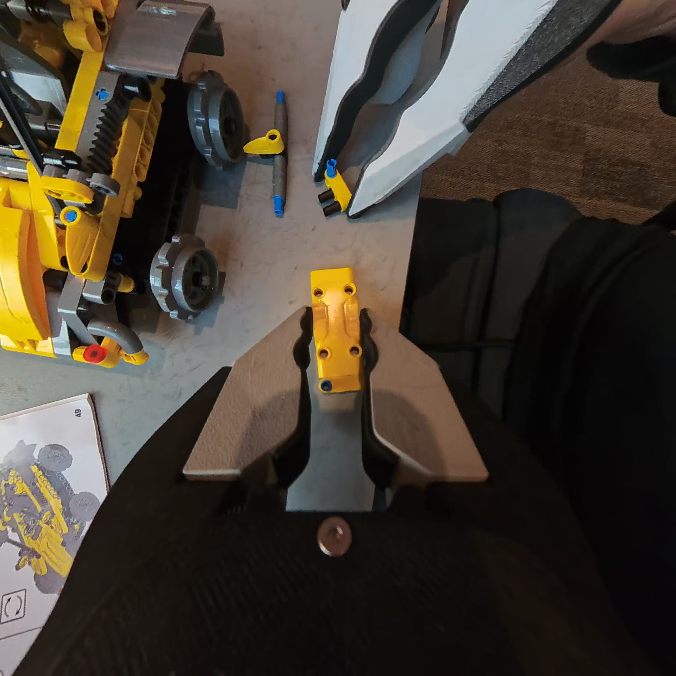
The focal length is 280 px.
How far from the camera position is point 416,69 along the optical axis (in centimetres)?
15.6

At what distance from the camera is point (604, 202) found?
878 millimetres

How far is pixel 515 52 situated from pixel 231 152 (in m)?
0.128

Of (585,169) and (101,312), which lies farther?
(585,169)

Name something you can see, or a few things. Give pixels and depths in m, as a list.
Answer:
- yellow cam (264, 146): 0.152 m
- instruction booklet (47, 494): 0.143 m
- grey table (263, 249): 0.159 m
- long yellow panel (338, 329): 0.147 m

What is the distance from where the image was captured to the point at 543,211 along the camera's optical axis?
27.0cm

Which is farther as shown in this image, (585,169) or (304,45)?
(585,169)

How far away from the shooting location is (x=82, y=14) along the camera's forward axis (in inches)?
3.99

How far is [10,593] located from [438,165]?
3.626 feet

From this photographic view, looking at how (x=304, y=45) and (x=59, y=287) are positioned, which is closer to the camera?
(x=59, y=287)

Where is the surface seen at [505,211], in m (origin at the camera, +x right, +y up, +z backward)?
(0.163, 0.124, -0.276)

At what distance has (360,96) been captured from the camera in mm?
133

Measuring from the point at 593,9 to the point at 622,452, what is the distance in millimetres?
200

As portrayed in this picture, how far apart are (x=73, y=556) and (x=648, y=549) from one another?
296mm

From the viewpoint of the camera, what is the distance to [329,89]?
0.438 feet

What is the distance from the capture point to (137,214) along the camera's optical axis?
0.132 meters

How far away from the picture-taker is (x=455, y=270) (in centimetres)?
26.6

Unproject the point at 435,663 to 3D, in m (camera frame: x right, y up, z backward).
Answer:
(0.013, -0.043, -0.038)
